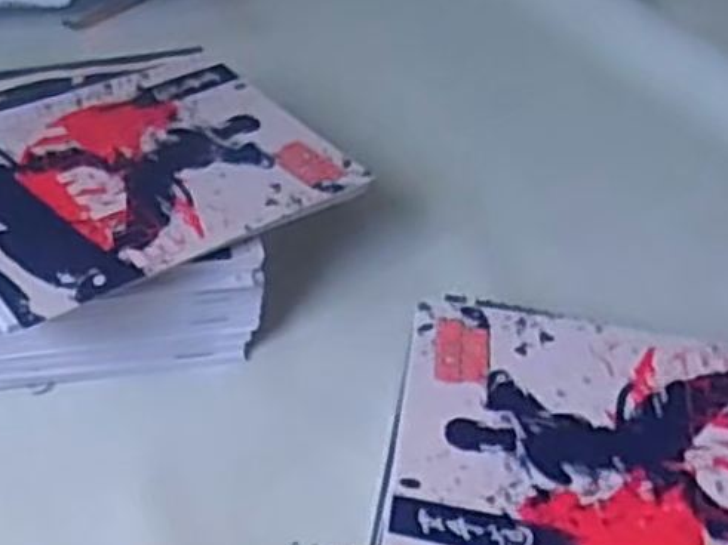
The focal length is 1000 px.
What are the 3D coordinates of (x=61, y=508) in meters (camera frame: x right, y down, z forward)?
(-0.133, 0.105, 0.426)

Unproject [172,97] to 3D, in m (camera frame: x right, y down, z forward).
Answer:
(-0.107, -0.098, 0.556)

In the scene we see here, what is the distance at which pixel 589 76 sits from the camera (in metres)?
0.672

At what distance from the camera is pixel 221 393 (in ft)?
1.603

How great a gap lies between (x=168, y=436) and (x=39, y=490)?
0.067 metres

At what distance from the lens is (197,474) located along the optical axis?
45.0cm

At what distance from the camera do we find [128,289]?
1.470 ft

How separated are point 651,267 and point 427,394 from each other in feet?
0.612

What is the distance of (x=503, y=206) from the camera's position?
0.614m

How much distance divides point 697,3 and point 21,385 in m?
0.634

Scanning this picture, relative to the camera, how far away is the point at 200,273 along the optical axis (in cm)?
47.9

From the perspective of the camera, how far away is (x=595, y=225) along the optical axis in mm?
604

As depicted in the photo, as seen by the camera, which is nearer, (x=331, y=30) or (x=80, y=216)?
(x=80, y=216)

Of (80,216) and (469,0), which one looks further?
(469,0)

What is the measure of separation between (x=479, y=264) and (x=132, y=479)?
23.1cm

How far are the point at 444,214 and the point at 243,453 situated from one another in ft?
0.695

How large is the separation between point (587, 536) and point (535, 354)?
0.303 feet

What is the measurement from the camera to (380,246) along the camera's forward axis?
1.929 ft

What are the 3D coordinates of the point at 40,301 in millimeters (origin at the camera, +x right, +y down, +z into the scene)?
(-142, 12, 426)

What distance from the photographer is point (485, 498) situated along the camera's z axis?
0.415 m
